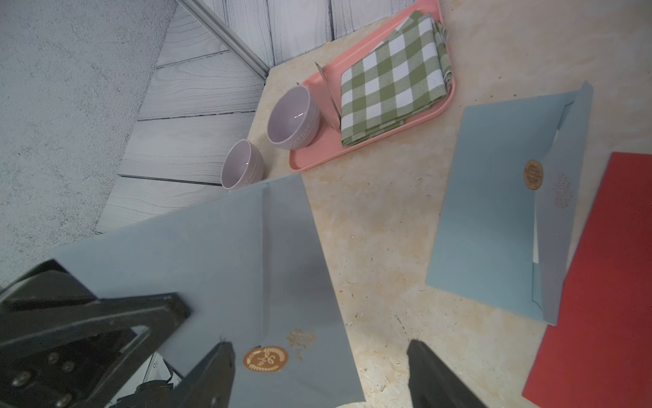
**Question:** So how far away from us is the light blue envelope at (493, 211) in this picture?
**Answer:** about 249mm

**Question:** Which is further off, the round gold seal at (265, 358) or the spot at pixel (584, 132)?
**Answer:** the spot at pixel (584, 132)

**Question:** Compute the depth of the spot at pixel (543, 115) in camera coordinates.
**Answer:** about 244mm

